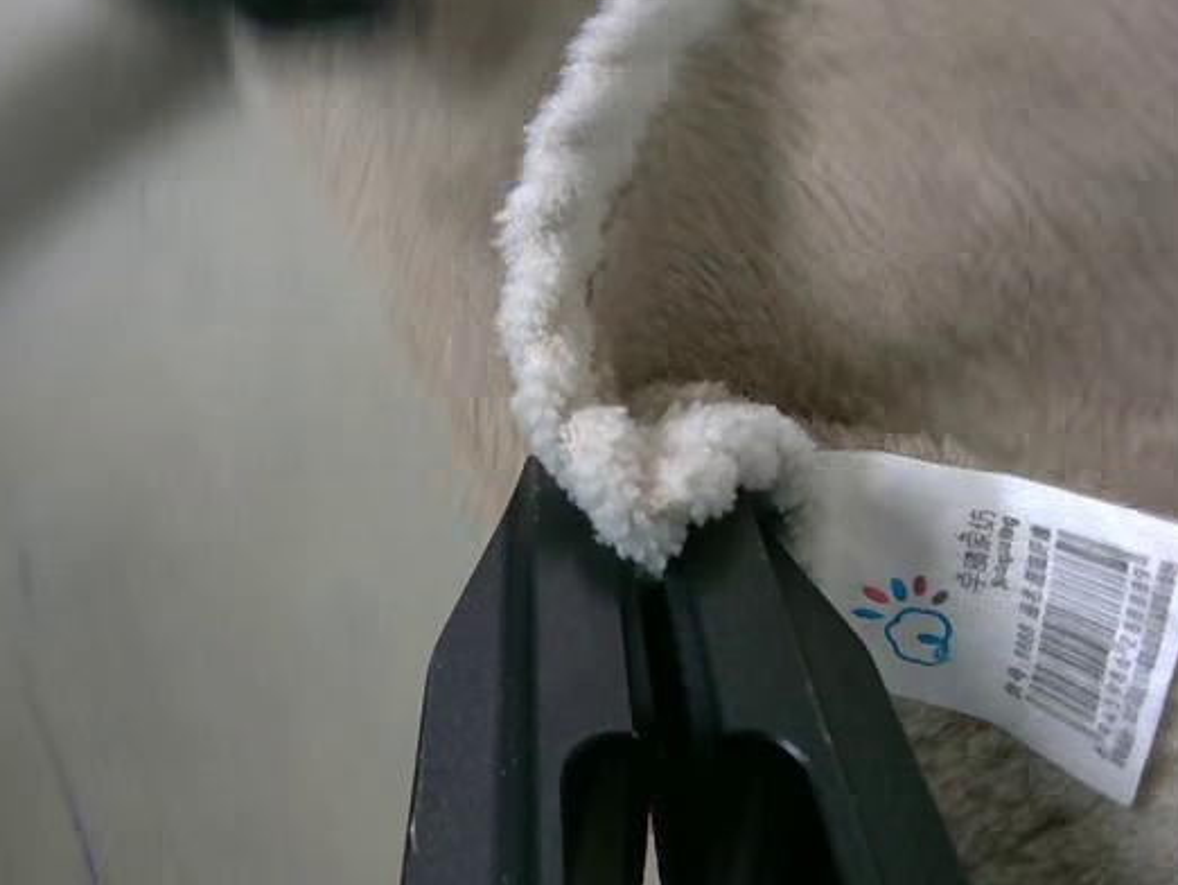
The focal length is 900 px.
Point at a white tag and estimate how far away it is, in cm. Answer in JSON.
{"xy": [1009, 610], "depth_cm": 8.7}
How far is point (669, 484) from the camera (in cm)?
7.0
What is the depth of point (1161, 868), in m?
0.079
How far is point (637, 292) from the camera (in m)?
0.085
